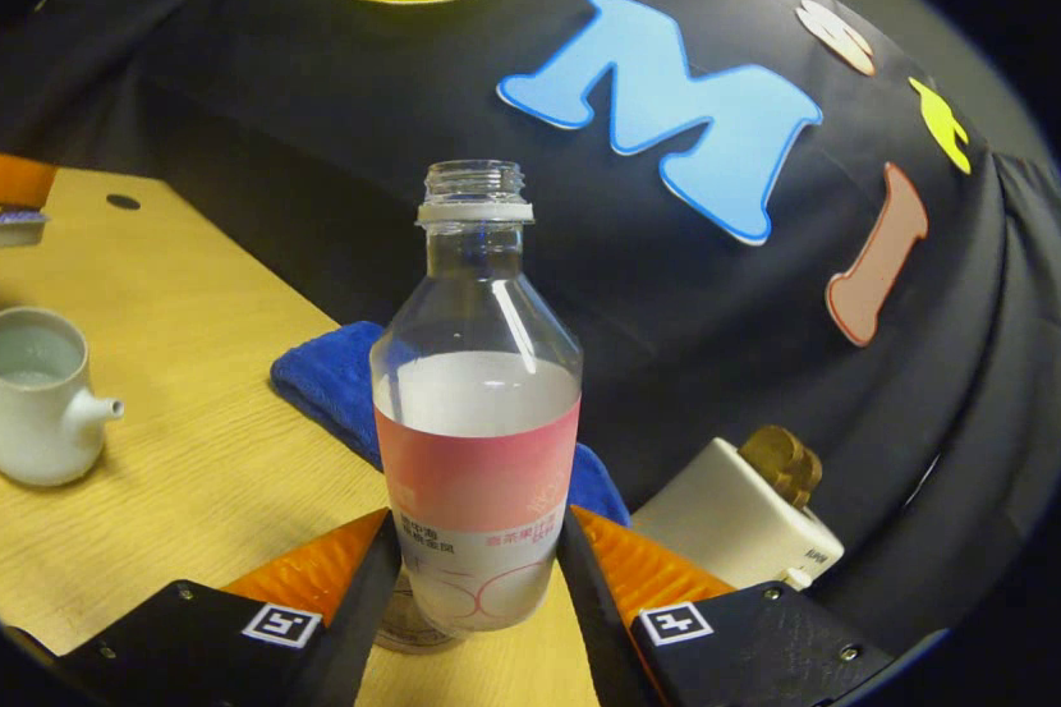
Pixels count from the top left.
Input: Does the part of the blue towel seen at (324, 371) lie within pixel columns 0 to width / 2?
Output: yes
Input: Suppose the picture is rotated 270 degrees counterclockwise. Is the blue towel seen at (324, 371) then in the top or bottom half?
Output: top
